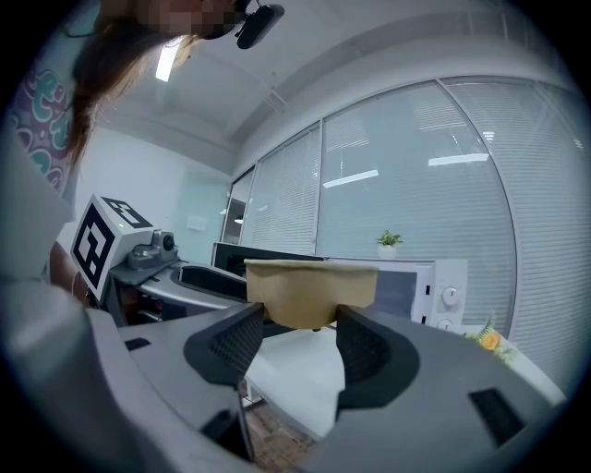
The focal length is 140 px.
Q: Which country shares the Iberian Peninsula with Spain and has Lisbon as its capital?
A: Portugal shares the Iberian Peninsula with Spain and has Lisbon as its capital.
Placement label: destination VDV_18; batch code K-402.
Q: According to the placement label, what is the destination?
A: VDV_18
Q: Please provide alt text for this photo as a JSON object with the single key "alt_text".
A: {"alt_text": "A fisheye view of a gripper holding a tan object in a room with glass partitions and blinds."}
Q: depth from camera for the spot at pixel column 329, row 274
I need it in m.
A: Approx. 0.10m
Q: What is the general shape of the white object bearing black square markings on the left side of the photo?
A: It is shaped like a cube.
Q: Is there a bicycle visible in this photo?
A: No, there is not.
Q: distance from camera to the container located at column 308, row 290? I need it in m.
A: Approx. 0.10m
